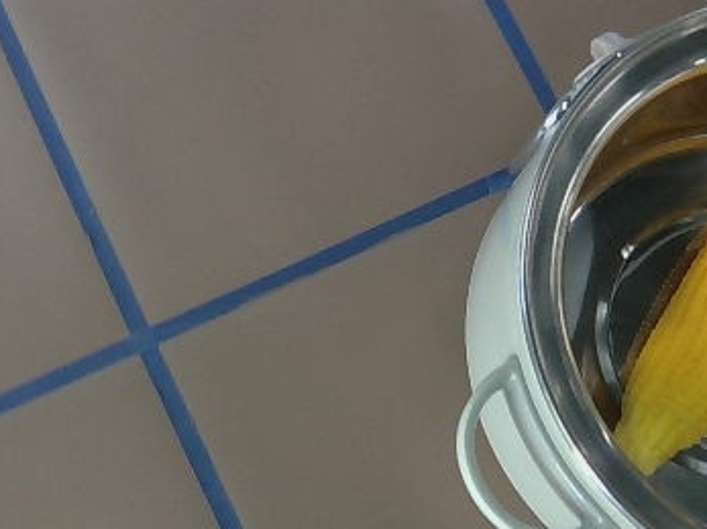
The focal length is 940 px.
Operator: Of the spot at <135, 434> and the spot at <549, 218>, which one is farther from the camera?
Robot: the spot at <135, 434>
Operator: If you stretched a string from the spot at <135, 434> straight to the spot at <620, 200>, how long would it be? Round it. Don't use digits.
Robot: twenty-six centimetres
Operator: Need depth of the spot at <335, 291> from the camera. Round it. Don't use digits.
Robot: forty-seven centimetres
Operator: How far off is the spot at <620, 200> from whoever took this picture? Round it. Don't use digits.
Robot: forty-four centimetres
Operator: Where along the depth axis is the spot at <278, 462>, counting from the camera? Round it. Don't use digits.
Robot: forty-five centimetres
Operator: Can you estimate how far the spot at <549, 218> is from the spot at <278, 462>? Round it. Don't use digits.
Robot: nineteen centimetres
